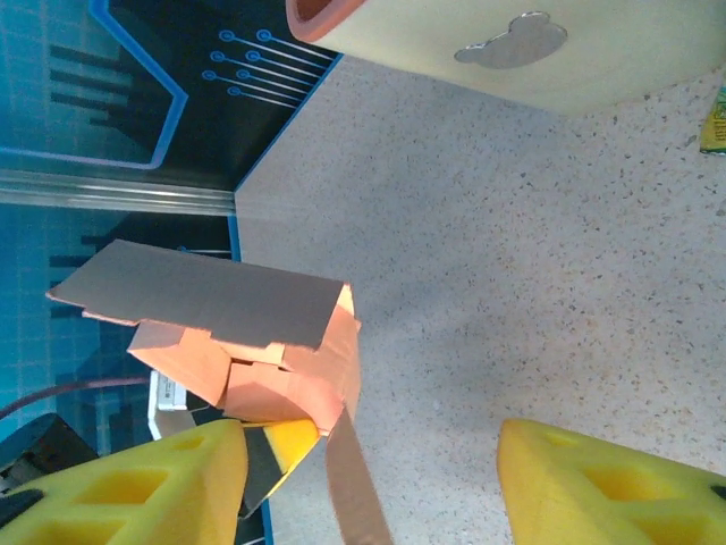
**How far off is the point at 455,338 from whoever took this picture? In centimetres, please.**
39.6 cm.

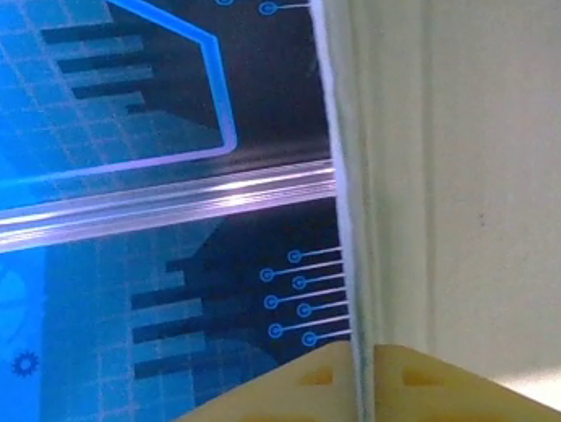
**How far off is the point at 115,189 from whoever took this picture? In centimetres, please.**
86.2 cm.

